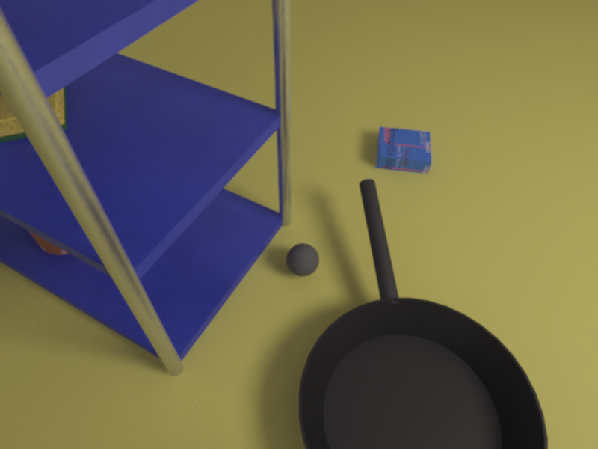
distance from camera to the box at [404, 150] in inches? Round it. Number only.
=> 27
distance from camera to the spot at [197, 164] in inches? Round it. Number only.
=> 17
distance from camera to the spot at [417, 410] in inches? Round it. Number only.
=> 18
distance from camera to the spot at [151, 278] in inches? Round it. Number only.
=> 22
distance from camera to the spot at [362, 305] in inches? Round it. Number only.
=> 20
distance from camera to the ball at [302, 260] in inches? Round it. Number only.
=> 21
